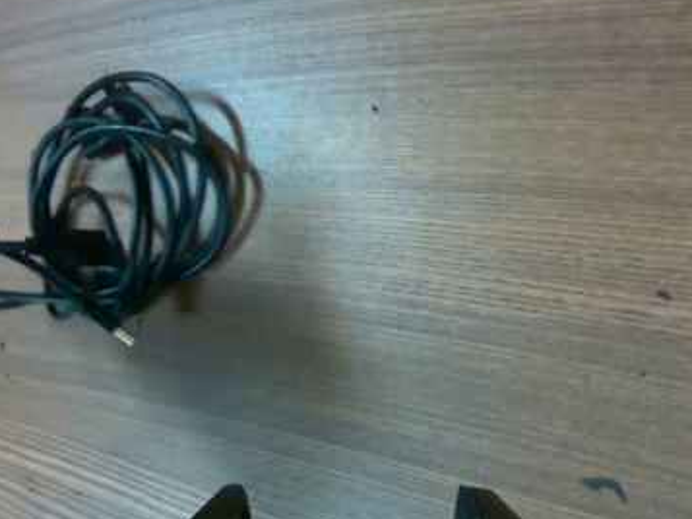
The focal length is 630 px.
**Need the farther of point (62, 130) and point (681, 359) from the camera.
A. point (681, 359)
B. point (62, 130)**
B

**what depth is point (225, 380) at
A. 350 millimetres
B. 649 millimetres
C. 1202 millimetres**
A

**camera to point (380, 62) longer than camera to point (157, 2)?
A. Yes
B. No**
B

